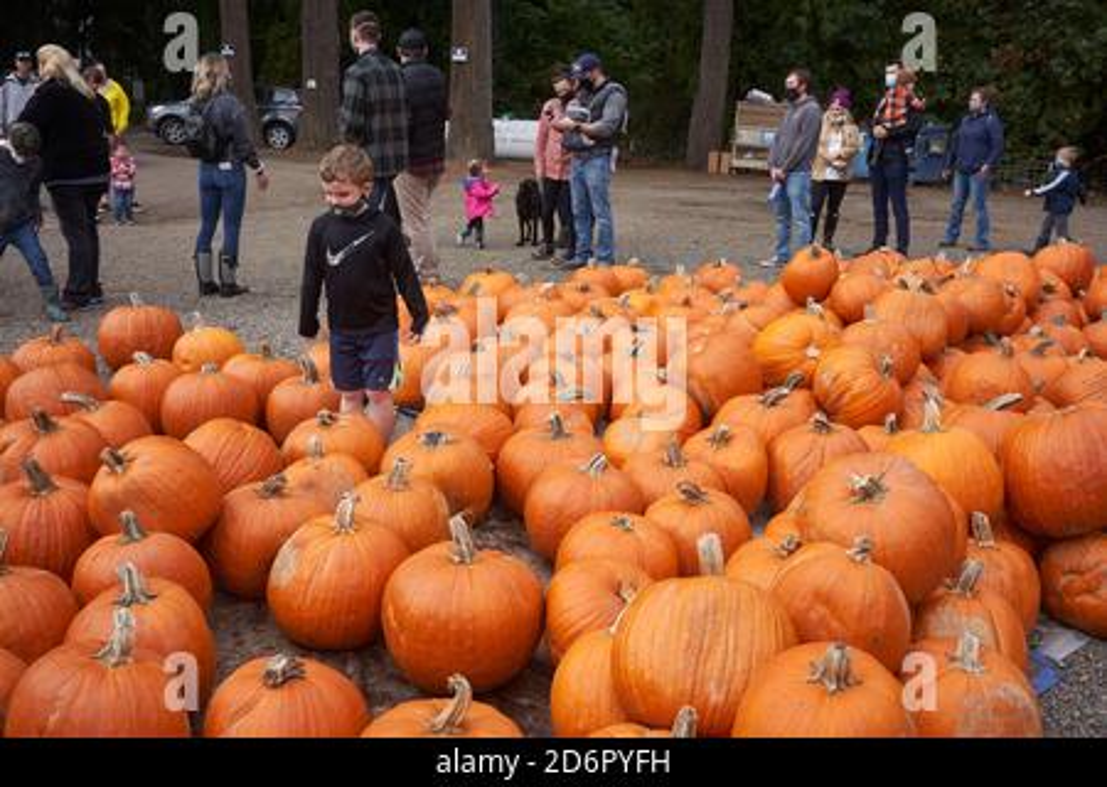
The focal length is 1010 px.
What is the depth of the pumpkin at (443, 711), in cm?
235.9
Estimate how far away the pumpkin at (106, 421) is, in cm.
426.2
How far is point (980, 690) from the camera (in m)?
2.541
